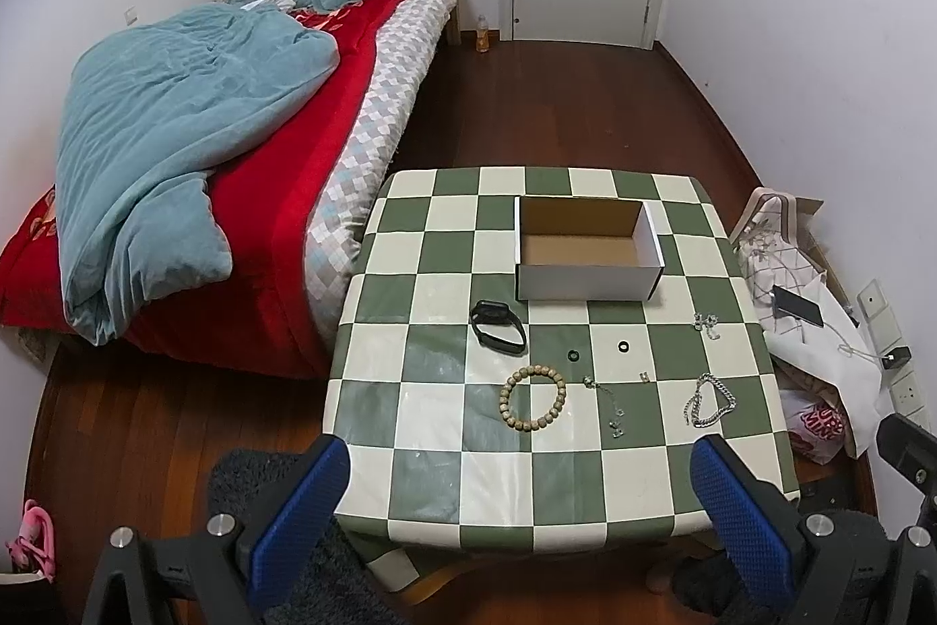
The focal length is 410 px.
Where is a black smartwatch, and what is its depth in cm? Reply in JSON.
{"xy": [486, 311], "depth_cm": 49.7}
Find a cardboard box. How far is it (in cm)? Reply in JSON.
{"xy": [575, 248], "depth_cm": 57.7}
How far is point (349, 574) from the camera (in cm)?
31.1
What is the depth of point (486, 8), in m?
1.870
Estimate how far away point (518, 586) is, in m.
0.687
